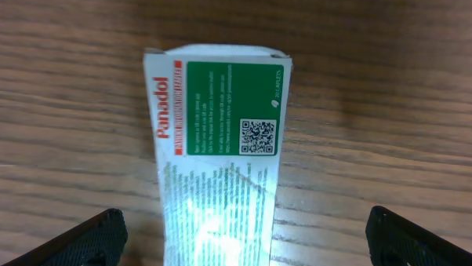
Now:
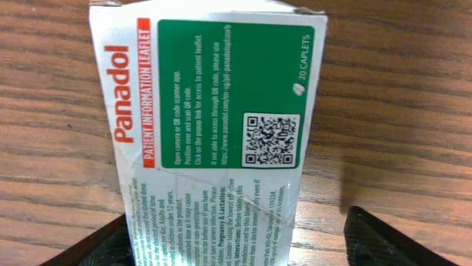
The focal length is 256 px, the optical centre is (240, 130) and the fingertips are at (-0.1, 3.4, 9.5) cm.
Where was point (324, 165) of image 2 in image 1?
[301, 158]
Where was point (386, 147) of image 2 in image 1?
[347, 144]
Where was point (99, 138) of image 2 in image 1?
[135, 139]
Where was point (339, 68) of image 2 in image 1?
[309, 88]
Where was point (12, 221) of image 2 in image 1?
[64, 204]
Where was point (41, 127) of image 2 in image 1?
[92, 131]
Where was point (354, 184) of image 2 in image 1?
[325, 173]
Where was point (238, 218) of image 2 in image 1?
[237, 190]
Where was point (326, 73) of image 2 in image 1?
[301, 92]
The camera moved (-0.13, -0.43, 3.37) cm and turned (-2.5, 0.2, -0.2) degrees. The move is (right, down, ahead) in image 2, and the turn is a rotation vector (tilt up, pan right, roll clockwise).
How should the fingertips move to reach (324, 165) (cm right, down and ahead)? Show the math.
In image 1: (301, 158)
Lens distortion: small, but the parallax is too slight for a reliable depth
Depth ~ 9.6 cm
Right of the camera = (x - centre x) * depth / focal length = (324 - 240) * 9.6 / 256 = 3.1 cm
Down from the camera = (y - centre y) * depth / focal length = (165 - 130) * 9.6 / 256 = 1.3 cm
From the fingertips = (right, down, depth) - fingertips = (3.1, 1.3, 9.6) - (-0.1, 3.4, 9.5) = (3.2, -2.1, 0.1) cm
Between the fingers? no
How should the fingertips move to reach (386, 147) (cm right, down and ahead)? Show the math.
In image 1: (347, 144)
Lens distortion: small
Corrected for the turn = (347, 144) rotated by (2.5, -0.2, 0.2) degrees = (346, 133)
Shift in x = 346 - 386 = -40 px
Pixels from centre = 346 - 240 = 106 px
Depth = (focal length * move right - pixels from centre * move ahead) / shift = (256 * (-0.13) - 106 * 3.37) / (-40) = (-33.28 - 357.22) / (-40) = -390.5 / (-40) = 9.8 cm
Right of the camera = (x - centre x) * depth / focal length = (386 - 240) * 9.8 / 256 = 5.6 cm
Down from the camera = (y - centre y) * depth / focal length = (147 - 130) * 9.8 / 256 = 0.7 cm
From the fingertips = (right, down, depth) - fingertips = (5.6, 0.7, 9.8) - (-0.1, 3.4, 9.5) = (5.7, -2.7, 0.3) cm
Between the fingers? no
